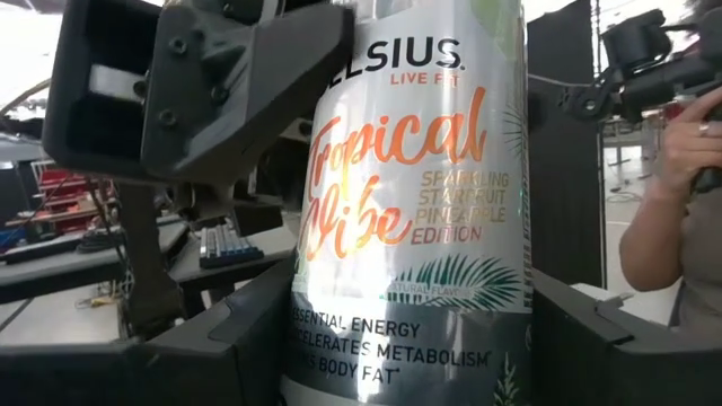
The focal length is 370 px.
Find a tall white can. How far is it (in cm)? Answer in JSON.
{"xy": [410, 331], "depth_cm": 6.5}
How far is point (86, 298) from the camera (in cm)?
330.6
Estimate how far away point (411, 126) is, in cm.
7.3
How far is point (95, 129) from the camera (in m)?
0.119
